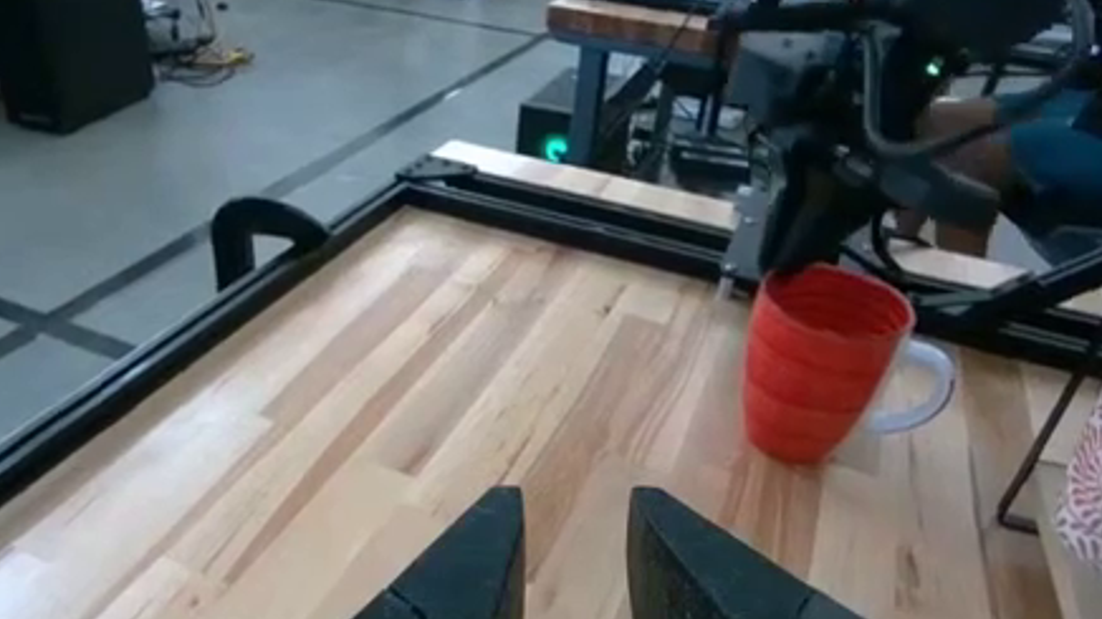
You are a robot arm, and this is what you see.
- how wide would u say the red mug at pixel x=840, y=299 is
- 3.8 inches.
- Please tell me the depth of the red mug at pixel x=840, y=299 as seen from the camera.
- 19.5 inches.
